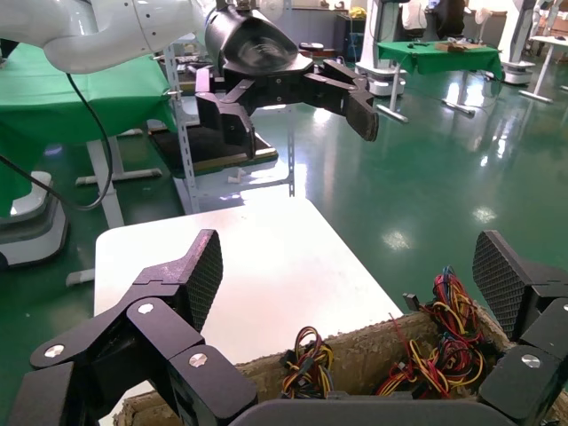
Of the spot at pixel (248, 240) and the spot at pixel (556, 20), the camera is closer to the spot at pixel (248, 240).
Comparing the spot at pixel (300, 94) and the spot at pixel (278, 238), the smaller distance from the camera belongs to the spot at pixel (300, 94).
Seen from the camera, the spot at pixel (325, 196) lies at a depth of 258 centimeters.
When the spot at pixel (369, 41) and the spot at pixel (43, 288) are compared by distance to the camera, the closer is the spot at pixel (43, 288).
As the crow flies, the spot at pixel (43, 288) to the spot at pixel (300, 94) is 179 centimeters.
The segment joining the spot at pixel (369, 41) and the spot at pixel (325, 196) has a length of 253 centimeters.
